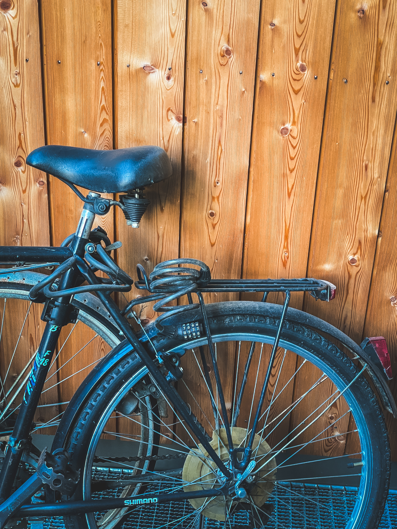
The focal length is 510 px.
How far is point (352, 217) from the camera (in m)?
1.11
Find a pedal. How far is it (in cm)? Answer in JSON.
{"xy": [57, 471], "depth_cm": 95.4}
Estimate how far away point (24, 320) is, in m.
1.18
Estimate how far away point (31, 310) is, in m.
1.19
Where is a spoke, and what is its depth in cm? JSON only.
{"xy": [271, 399], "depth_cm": 117.3}
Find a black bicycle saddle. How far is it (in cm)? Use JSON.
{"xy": [103, 166], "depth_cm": 92.2}
